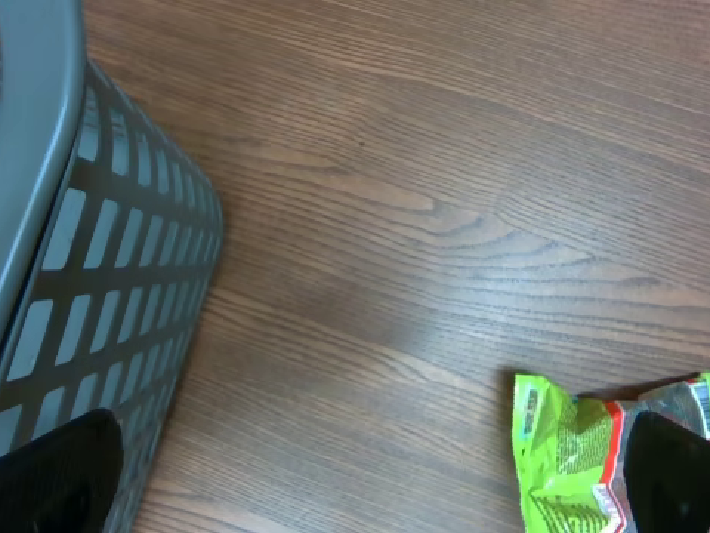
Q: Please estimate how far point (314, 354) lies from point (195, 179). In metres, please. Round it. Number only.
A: 0.17
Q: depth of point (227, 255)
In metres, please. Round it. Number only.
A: 0.39
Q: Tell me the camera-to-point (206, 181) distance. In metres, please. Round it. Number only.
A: 0.33
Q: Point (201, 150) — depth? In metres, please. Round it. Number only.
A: 0.40
